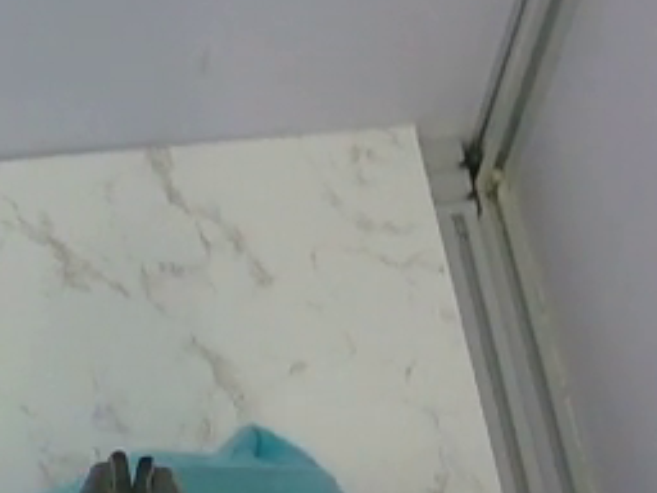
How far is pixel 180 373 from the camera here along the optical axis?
2.143 feet

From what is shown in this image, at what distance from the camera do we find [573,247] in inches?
27.36

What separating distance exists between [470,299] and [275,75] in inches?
8.15

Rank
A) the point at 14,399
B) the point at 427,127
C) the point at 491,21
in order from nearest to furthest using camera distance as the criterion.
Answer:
1. the point at 14,399
2. the point at 491,21
3. the point at 427,127

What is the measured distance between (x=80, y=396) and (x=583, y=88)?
37.0 cm

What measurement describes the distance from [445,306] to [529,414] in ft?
0.297

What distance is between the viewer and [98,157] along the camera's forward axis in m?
0.756

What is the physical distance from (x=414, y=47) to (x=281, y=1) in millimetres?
107

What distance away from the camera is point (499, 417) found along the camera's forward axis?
66.7 cm

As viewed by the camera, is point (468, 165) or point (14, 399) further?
point (468, 165)

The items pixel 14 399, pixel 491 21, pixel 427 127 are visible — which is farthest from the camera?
pixel 427 127

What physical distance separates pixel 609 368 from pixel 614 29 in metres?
0.199

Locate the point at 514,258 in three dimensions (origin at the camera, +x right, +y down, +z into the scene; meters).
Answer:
(0.133, 0.010, 0.774)

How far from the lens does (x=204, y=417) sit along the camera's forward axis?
637 mm

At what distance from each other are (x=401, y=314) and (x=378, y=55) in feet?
0.598

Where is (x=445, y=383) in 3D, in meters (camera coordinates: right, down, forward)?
(0.073, 0.090, 0.666)

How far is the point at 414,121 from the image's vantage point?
0.791m

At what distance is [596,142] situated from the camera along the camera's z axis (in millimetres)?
652

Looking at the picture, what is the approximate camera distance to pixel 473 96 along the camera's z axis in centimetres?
77.8

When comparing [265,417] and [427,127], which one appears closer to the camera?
[265,417]

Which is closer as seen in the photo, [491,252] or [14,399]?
[14,399]

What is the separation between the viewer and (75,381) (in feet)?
2.112

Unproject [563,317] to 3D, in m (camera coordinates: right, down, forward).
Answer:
(0.155, 0.050, 0.715)
